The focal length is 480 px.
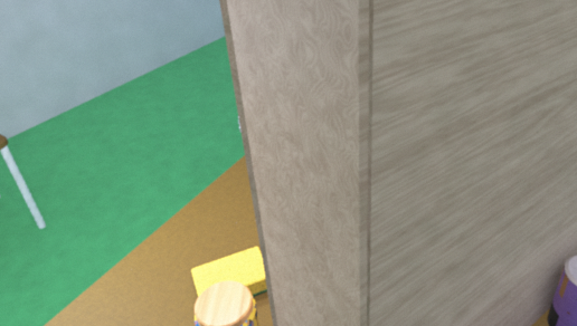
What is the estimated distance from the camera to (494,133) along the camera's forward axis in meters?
0.374

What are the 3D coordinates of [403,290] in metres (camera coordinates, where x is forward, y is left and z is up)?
(0.409, -0.098, -0.108)

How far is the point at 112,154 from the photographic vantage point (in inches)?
107.40

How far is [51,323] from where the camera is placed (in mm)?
806

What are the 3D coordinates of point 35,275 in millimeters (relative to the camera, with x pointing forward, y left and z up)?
(2081, 988, -437)

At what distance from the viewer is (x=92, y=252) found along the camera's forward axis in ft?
7.046

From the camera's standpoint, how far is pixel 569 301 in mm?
628

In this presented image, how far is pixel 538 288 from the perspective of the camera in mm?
636

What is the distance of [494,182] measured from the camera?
41.5cm

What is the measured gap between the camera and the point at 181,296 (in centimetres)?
81.8

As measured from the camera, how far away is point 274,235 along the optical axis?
1.634ft
